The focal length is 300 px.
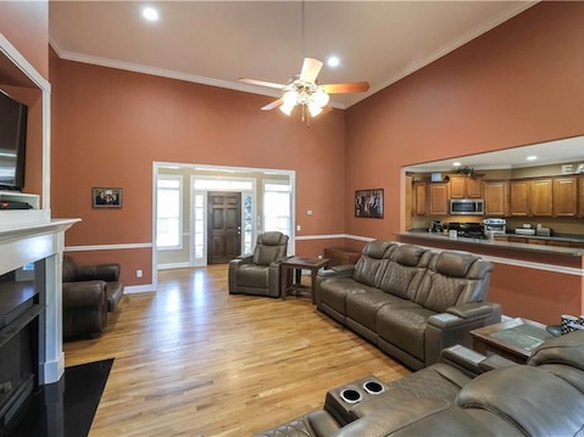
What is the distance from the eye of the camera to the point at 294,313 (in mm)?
4272

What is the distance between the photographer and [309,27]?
12.8ft

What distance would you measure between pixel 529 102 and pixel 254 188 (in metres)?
6.23

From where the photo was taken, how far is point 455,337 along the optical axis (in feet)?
8.05

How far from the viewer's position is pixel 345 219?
700 centimetres

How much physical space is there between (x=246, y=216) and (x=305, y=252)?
2483 millimetres

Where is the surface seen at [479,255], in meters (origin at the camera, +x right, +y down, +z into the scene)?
(2.65, 0.51, 4.05)

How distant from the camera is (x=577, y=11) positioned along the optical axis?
9.48ft

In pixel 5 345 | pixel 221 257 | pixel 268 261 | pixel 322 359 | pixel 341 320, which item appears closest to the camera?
pixel 5 345

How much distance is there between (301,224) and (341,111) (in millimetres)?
2803

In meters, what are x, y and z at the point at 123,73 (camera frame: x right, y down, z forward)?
(-2.83, -2.46, 5.16)

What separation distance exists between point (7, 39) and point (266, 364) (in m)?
3.15

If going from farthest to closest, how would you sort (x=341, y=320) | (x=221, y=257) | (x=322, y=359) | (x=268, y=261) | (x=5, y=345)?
(x=221, y=257) → (x=268, y=261) → (x=341, y=320) → (x=322, y=359) → (x=5, y=345)

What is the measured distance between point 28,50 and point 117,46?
271 centimetres

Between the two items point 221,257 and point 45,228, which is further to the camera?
point 221,257

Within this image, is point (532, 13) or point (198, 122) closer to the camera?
point (532, 13)

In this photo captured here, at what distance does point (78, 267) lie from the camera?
4.30 metres

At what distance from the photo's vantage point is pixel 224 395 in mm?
2444

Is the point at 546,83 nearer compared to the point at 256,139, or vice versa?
the point at 546,83

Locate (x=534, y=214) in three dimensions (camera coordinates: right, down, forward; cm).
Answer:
(511, -8, 600)

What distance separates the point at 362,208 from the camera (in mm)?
6322

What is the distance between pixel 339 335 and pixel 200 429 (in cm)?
187

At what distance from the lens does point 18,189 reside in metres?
2.34
